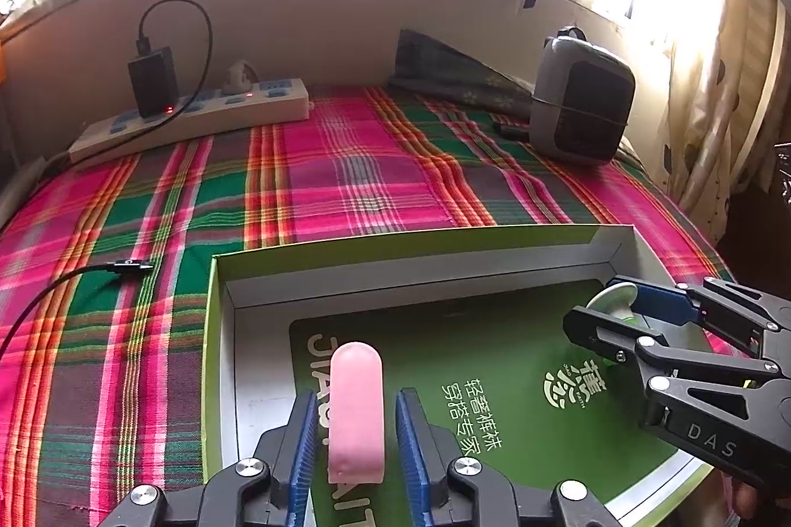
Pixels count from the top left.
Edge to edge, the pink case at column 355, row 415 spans 0.7 inches.
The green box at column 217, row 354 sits 4.8 inches from the camera.
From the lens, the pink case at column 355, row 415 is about 4.3 inches away.
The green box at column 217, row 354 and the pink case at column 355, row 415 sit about 2.2 inches from each other.
